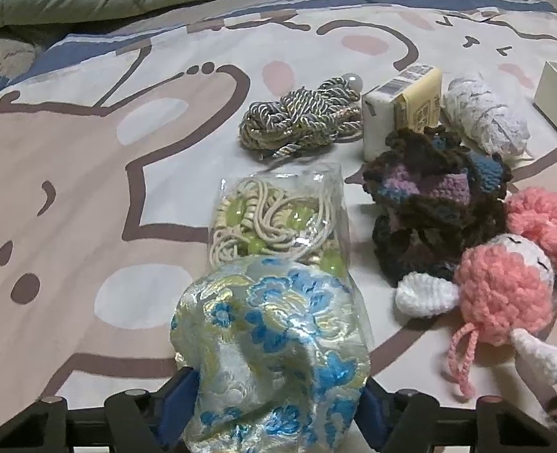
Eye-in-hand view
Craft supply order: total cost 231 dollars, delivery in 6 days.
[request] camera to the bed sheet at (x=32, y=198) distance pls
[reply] about 267 mm
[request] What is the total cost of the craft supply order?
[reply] 231 dollars
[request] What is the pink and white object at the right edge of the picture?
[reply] It is a crocheted stuffed toy.
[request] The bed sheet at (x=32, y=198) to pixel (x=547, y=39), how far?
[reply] about 633 mm
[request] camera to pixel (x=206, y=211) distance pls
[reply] about 241 mm
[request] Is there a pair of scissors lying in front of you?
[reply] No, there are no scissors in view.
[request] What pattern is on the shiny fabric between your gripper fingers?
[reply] Blue flowers
